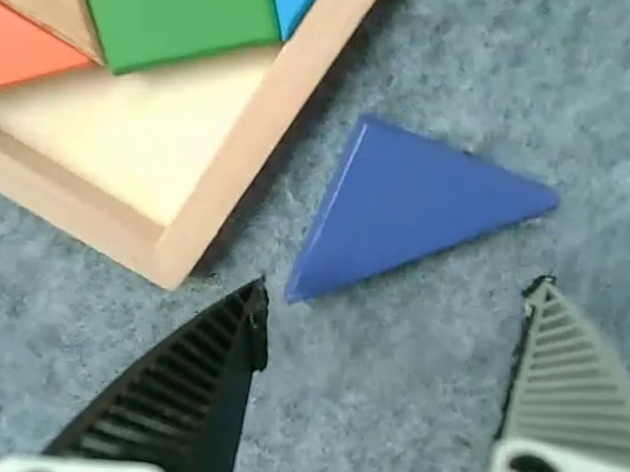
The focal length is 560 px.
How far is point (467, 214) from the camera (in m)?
0.123
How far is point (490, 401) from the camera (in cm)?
15.2
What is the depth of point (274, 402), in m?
0.156
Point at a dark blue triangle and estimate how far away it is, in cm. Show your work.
Pixel: (411, 204)
Endpoints: (374, 116), (425, 256)
Size in the image = √((425 − 374)² + (256 − 116)²) = 149 px
Physical size ≈ 3.3 cm
Distance = focal length × physical size ÷ size in the image = 560 × 3.3 ÷ 149 = 12.4 cm
